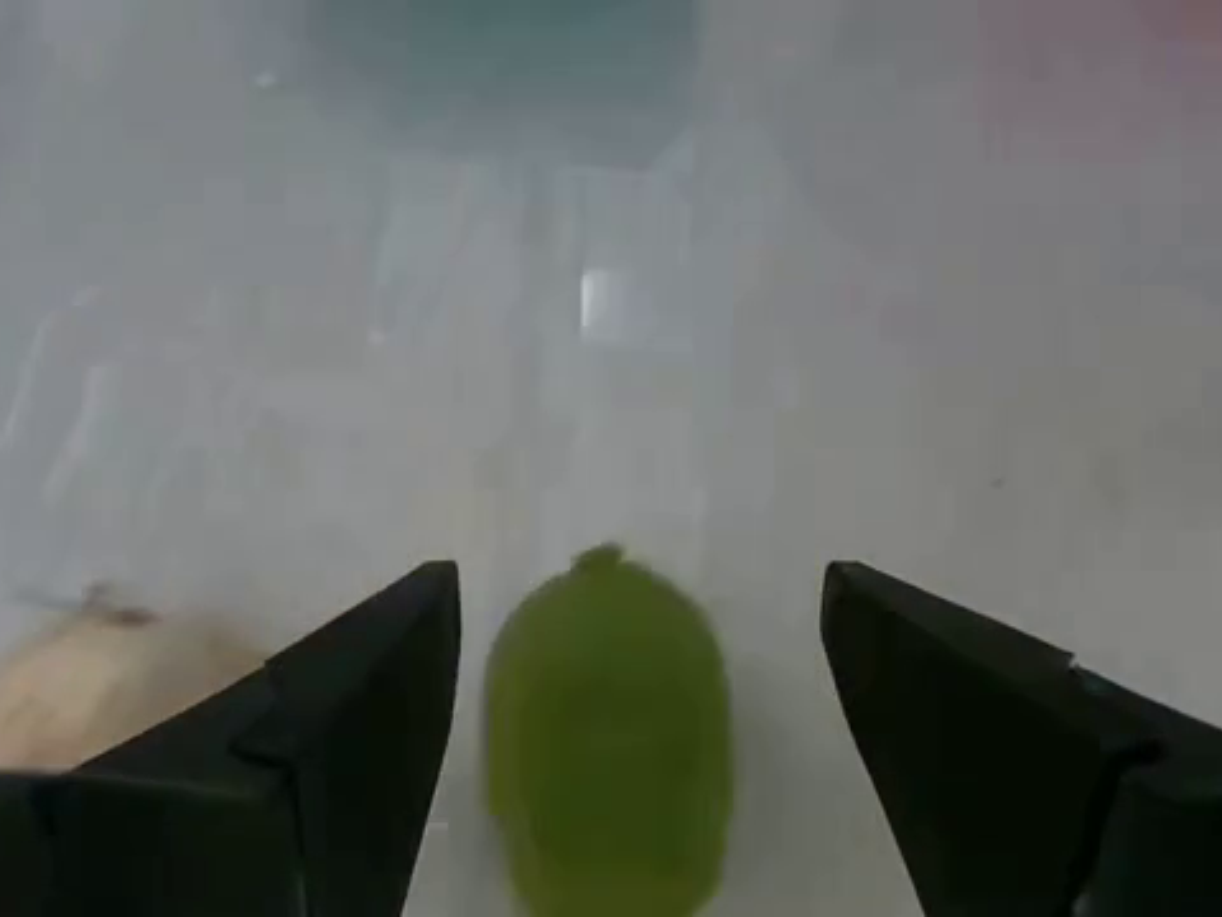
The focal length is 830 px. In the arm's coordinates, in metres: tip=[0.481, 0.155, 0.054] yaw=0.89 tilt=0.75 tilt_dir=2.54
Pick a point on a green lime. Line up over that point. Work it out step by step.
Green lime: at (609, 742)
Spot straight below the gripper: (653, 661)
Gap right in the picture ≈ -0.009 m
Gap up in the picture ≈ -0.013 m
Picture right, in the arm's axes = (cos(yaw), sin(yaw)) = (cos(0.89), sin(0.89)) = (0.629, 0.777)
Picture up, in the arm's axes = (-sin(yaw), cos(yaw)) = (-0.777, 0.629)
Move = gap right * picture right + gap up * picture up = -0.009 * (0.629, 0.777) + (-0.013) * (-0.777, 0.629) = (0.004, -0.015) m
Goal = tip + move = (0.481, 0.155) + (0.004, -0.015) = (0.485, 0.140) m
Distance to move = sqrt(0.004^2 + (-0.015)^2) = 0.016 m
Lined up before moving (within 0.02 m)? 0.016 < 0.02, so yes
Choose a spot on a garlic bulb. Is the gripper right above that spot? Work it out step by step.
Garlic bulb: at (57, 706)
Spot straight below the gripper: (653, 661)
Gap right in the picture ≈ -0.085 m
Gap up in the picture ≈ -0.011 m
Picture right, in the arm's axes = (cos(yaw), sin(yaw)) = (cos(0.89), sin(0.89)) = (0.629, 0.777)
Picture up, in the arm's axes = (-sin(yaw), cos(yaw)) = (-0.777, 0.629)
Move = gap right * picture right + gap up * picture up = -0.085 * (0.629, 0.777) + (-0.011) * (-0.777, 0.629) = (-0.045, -0.073) m
Goal = tip + move = (0.481, 0.155) + (-0.045, -0.073) = (0.436, 0.082) m
Distance to move = sqrt((-0.045)^2 + (-0.073)^2) = 0.086 m
Lined up (within 0.02 m)? 0.086 >= 0.02, so no
